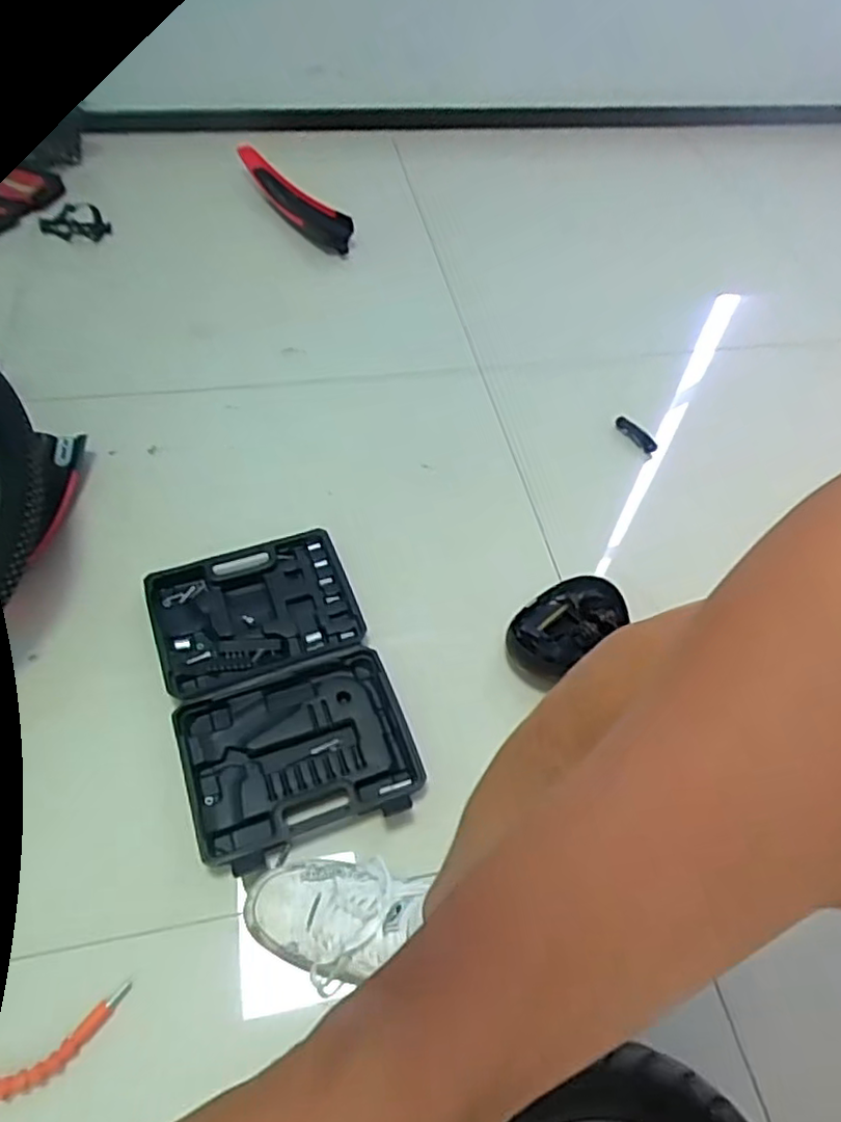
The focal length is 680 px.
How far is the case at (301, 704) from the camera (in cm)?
81.9
